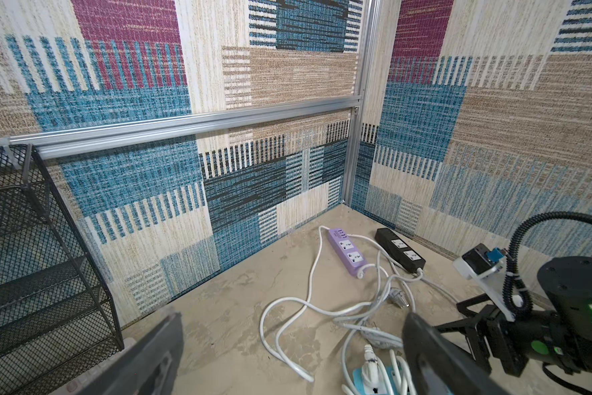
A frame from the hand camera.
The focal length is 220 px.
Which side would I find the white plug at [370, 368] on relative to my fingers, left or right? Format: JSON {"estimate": "right"}
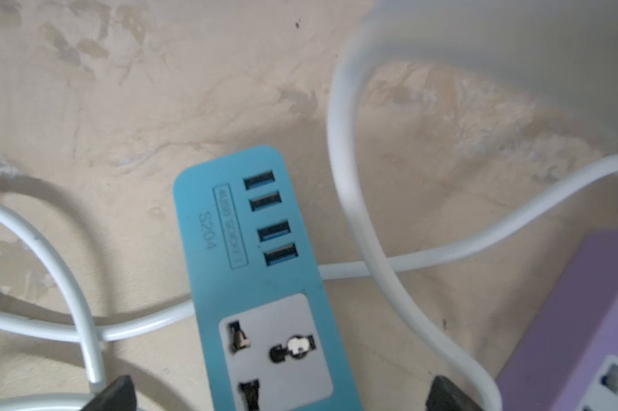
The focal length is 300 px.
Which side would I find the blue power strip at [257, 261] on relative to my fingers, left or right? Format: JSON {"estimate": "left"}
